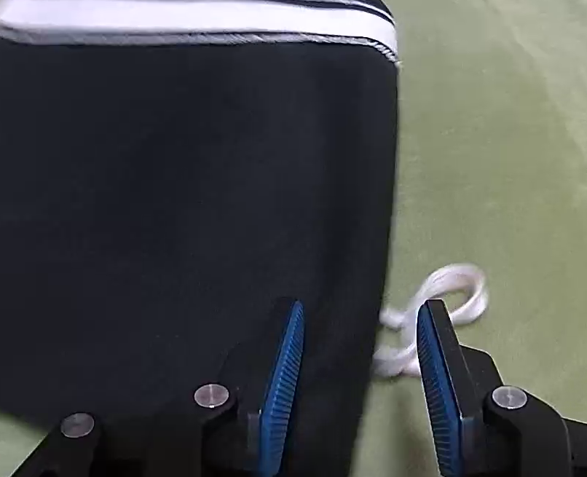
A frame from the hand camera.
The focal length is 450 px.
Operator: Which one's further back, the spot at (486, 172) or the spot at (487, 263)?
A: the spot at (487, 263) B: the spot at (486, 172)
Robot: B
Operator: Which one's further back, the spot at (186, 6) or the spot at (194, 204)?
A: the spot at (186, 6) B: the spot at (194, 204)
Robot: A
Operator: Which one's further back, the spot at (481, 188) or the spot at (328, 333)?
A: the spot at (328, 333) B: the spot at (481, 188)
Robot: B
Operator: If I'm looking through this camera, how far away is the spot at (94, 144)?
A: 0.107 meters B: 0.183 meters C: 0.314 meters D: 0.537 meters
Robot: B
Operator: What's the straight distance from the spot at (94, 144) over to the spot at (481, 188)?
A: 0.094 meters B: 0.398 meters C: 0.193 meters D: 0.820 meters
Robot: C
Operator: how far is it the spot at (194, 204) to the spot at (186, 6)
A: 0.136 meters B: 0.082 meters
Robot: A
